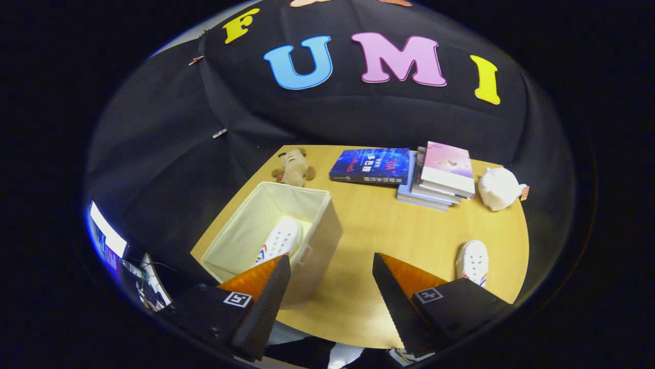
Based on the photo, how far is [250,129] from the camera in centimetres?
93.0

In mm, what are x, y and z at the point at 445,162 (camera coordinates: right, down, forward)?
(364, -106, 442)

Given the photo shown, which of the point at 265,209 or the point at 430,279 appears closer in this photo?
the point at 430,279

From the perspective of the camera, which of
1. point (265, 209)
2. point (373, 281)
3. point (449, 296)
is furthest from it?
point (265, 209)

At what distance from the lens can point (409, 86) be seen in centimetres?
50.7

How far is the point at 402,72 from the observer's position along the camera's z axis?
1.528 ft

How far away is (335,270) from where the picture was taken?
1.188 ft

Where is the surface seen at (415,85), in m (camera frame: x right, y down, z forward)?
(0.343, -0.497, 0.491)

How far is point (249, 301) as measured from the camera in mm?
61

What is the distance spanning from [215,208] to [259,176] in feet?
1.498

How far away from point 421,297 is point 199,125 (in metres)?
1.220

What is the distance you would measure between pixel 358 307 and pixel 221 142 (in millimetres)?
1209

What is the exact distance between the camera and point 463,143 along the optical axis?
59.6 cm

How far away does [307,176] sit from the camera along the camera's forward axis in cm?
64.3

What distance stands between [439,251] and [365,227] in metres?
0.218

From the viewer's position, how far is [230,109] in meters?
0.822

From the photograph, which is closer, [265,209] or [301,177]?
[265,209]
